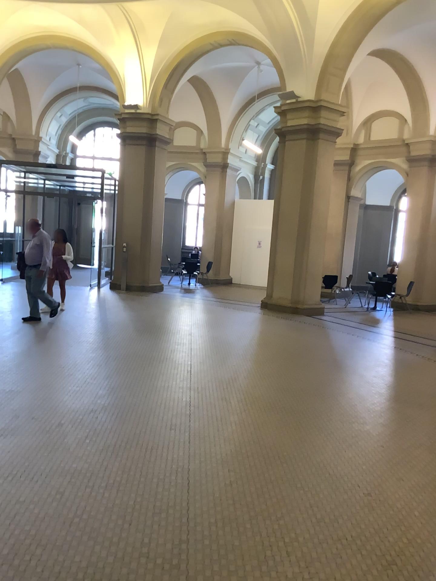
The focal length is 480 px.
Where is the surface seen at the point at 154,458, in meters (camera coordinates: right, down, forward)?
(-0.44, 1.23, 3.42)

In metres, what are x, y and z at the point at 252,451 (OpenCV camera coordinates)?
(0.26, 1.25, 3.62)

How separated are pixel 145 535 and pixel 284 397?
258 centimetres

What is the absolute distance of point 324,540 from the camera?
2.61m

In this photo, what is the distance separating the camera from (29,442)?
353 cm

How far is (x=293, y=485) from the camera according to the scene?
10.3 feet

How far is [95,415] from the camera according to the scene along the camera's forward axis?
4.13 meters

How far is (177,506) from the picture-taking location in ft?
9.31

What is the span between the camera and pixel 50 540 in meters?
2.45

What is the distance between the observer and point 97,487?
117 inches

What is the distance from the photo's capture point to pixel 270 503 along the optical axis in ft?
9.59

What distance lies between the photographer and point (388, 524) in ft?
9.21

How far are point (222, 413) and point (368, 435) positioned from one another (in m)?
1.26

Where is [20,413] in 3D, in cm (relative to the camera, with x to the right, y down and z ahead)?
(-165, 108, 405)
